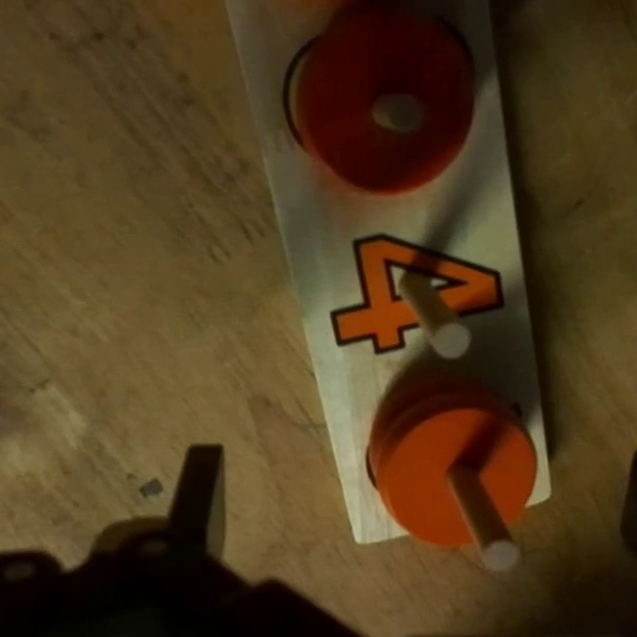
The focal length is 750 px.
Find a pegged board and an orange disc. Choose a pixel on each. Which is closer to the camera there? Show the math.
Pegged board: at (436, 229), depth ≈ 16.9 cm
Orange disc: at (386, 54), depth ≈ 14.6 cm
Depths: 14.6 < 16.9
Answer: orange disc
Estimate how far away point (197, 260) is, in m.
0.181
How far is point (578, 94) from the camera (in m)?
0.173
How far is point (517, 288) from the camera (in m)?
0.175
